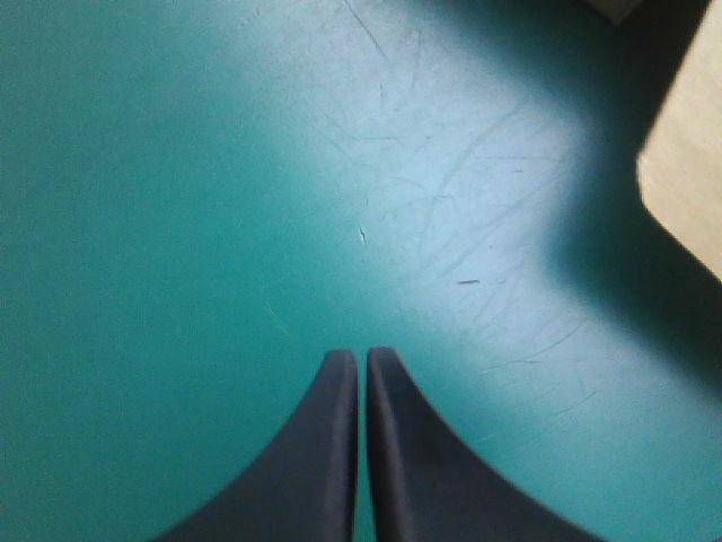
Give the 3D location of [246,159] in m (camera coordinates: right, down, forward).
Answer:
(-0.053, -0.041, 0.270)

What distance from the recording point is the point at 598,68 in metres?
0.252

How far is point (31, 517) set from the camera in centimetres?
25.6

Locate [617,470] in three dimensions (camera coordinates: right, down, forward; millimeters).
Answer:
(103, 90, 223)

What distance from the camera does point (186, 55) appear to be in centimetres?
28.6

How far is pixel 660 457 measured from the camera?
221 mm

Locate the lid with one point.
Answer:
(688, 193)

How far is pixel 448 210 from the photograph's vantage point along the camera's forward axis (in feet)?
0.824

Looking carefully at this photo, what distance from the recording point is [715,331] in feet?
0.740

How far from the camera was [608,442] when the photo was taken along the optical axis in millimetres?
225

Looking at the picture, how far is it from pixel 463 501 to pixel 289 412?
191 mm

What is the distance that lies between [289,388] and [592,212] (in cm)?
15.3

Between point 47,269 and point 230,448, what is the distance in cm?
12.7

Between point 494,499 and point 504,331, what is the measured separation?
7.06 inches

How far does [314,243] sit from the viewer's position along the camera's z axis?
258mm
